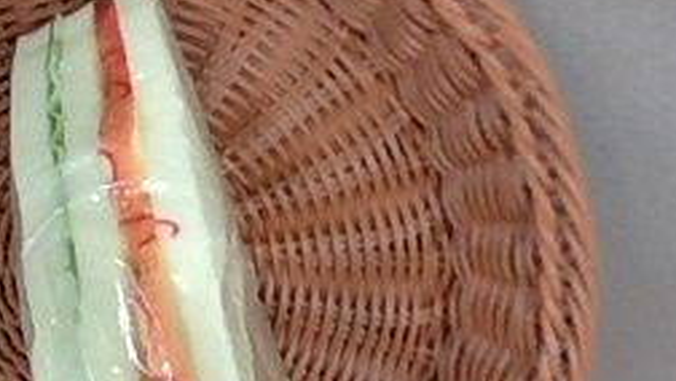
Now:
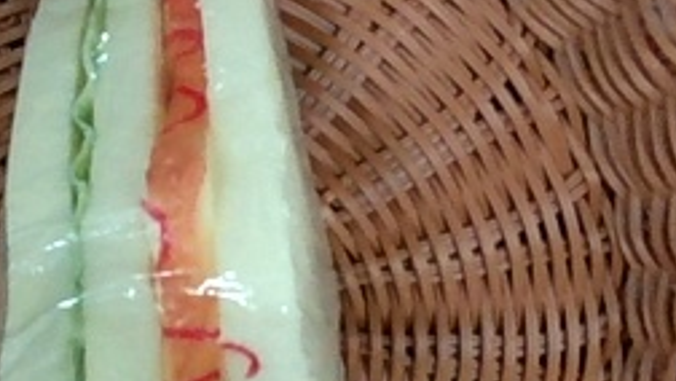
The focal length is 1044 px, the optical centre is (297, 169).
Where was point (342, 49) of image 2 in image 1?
[221, 51]
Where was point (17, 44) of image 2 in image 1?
[4, 78]
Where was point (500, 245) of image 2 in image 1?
[348, 169]
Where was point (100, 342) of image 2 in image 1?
[80, 228]
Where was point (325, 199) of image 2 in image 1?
[225, 153]
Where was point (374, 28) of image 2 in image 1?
[241, 34]
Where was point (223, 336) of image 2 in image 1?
[155, 216]
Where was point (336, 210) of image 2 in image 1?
[233, 160]
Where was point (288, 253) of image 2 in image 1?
[189, 164]
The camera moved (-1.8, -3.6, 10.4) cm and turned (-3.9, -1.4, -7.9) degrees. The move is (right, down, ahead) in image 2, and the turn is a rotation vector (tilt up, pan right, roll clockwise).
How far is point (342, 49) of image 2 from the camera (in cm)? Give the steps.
Same point in image 1: (221, 51)
Lens distortion: small
Corrected for the turn = (221, 51) rotated by (3.9, 1.4, 7.9) degrees = (268, -29)
Parallax in y = -29 - 49 = -78 px
Pixels from centre = -29 - 169 = -198 px
Depth = (focal length · move down - pixels from centre · move ahead) / parallax = (1044 · (-3.6) - (-198) · 10.4) / (-78) = (-3758.4 - (-2059.2)) / (-78) = -1699.2 / (-78) = 21.8 cm
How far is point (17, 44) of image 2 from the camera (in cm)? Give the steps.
Same point in image 1: (4, 78)
Lens distortion: small
Corrected for the turn = (4, 78) rotated by (3.9, 1.4, 7.9) degrees = (49, -31)
Parallax in y = -31 - 44 = -75 px
Pixels from centre = -31 - 169 = -200 px
Depth = (focal length · move down - pixels from centre · move ahead) / parallax = (1044 · (-3.6) - (-200) · 10.4) / (-75) = (-3758.4 - (-2080)) / (-75) = -1678.4 / (-75) = 22.4 cm
